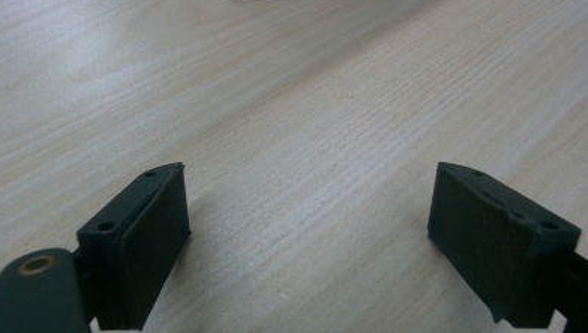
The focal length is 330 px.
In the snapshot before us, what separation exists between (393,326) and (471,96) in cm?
9.9

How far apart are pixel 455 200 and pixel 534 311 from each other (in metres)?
0.027

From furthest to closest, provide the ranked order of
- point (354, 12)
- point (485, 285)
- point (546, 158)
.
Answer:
point (354, 12) → point (546, 158) → point (485, 285)

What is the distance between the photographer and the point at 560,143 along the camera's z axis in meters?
0.130

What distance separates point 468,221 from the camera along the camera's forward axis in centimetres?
7.9

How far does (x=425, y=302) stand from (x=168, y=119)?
0.362ft

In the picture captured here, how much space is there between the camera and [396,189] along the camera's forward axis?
0.117m

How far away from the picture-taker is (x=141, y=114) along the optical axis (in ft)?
0.416

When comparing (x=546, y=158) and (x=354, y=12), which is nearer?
(x=546, y=158)

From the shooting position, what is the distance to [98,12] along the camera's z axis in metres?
0.153

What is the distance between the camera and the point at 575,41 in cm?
15.8

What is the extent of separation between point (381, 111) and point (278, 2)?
0.262ft

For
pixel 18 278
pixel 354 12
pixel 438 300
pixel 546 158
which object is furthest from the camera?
pixel 354 12

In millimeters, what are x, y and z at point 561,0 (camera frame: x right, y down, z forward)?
(141, -87, 173)

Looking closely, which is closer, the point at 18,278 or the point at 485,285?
the point at 18,278

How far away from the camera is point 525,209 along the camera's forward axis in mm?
69

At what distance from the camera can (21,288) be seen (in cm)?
5.2

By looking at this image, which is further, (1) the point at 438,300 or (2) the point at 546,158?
(2) the point at 546,158

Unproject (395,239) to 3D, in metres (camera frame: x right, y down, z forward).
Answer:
(0.033, 0.024, 0.109)

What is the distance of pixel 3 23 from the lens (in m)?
0.147

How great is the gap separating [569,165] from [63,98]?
0.200 meters

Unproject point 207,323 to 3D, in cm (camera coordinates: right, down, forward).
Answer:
(-2.5, 4.5, 9.4)

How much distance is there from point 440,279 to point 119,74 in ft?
0.478
